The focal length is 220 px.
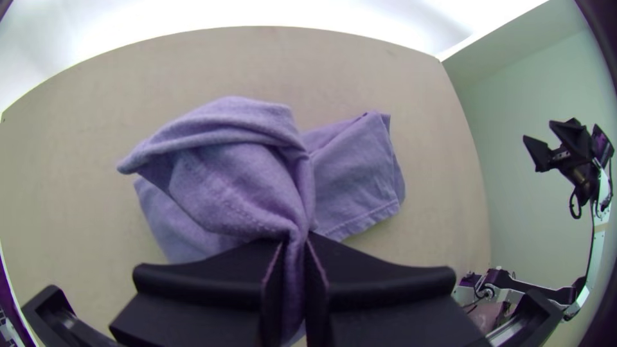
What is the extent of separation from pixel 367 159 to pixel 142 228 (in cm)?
30.5

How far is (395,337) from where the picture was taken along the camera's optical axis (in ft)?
0.100

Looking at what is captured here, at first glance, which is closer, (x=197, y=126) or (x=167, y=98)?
(x=197, y=126)

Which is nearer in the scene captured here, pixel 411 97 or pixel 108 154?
pixel 108 154

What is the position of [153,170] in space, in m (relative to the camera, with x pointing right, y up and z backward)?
(-0.067, 0.003, -0.092)

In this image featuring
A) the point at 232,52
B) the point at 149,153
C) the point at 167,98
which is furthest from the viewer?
the point at 232,52

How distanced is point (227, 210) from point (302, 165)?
0.142 ft

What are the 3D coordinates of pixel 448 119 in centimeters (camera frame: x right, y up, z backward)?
(42.8, 16.1, -48.3)

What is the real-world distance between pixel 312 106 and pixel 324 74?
74 millimetres

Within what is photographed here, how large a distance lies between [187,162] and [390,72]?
47.5cm

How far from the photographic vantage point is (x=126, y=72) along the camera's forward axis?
0.751ft

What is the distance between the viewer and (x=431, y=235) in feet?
1.245

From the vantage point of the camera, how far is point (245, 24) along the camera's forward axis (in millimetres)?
361

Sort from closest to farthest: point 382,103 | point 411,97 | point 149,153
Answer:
point 149,153 < point 382,103 < point 411,97

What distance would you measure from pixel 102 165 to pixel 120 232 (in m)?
0.089

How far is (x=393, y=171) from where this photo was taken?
12.53 inches

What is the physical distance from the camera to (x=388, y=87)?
0.402 meters

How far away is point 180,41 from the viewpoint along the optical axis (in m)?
0.266

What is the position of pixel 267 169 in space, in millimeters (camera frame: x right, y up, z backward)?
(-11, 4, -94)

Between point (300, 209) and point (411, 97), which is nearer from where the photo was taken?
point (300, 209)

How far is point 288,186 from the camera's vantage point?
0.323 feet

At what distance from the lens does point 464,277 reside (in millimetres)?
411

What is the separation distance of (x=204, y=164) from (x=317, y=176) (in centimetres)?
19.1
